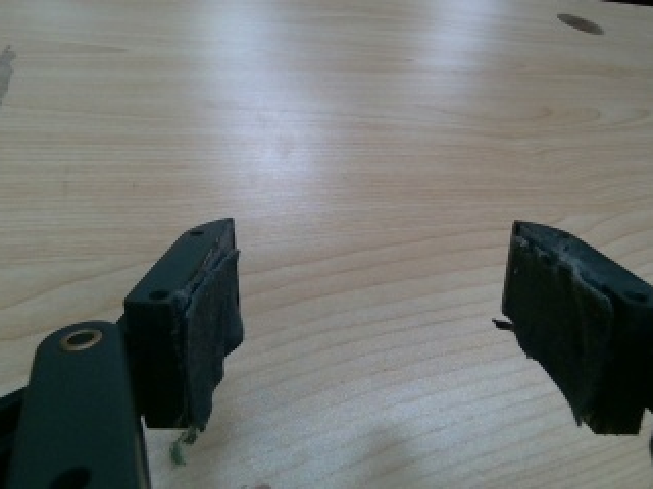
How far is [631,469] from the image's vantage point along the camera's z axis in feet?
0.41

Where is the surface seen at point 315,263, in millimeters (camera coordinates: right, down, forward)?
(-4, 7, 156)

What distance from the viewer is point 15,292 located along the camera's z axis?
127 mm

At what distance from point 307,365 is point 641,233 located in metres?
0.18

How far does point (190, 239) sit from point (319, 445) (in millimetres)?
64

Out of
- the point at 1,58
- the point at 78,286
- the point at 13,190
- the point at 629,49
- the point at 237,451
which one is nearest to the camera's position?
the point at 237,451

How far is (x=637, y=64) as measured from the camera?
38.8cm

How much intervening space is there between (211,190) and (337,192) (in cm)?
5.1

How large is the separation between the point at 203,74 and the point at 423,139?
0.391 ft

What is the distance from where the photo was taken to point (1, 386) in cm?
10.9

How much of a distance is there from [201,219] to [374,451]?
9.7cm

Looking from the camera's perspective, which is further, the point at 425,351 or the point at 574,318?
the point at 425,351

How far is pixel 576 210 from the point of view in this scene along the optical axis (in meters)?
0.21

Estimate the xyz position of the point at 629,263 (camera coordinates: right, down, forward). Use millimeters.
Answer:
(132, 8, 191)

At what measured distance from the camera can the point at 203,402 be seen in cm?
7.5

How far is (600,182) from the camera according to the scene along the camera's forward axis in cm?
23.3

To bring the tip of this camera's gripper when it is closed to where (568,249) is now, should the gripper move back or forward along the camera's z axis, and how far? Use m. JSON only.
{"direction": "back", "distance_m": 0.030}

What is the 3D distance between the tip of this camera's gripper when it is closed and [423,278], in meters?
0.05

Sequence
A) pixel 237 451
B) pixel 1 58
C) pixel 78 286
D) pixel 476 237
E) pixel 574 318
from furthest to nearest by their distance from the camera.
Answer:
pixel 1 58 > pixel 476 237 > pixel 78 286 > pixel 237 451 > pixel 574 318

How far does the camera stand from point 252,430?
11.4 centimetres

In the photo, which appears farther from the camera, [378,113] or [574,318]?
[378,113]

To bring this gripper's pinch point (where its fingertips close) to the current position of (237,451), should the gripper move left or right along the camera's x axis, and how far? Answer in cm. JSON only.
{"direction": "left", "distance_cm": 3.2}

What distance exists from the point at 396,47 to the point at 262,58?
0.10m

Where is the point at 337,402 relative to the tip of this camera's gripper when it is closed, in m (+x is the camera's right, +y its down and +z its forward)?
(-0.007, 0.037, 0.010)

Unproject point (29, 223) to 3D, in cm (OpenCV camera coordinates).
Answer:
(-9.7, -0.7, 14.5)

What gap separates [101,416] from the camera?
0.05 m
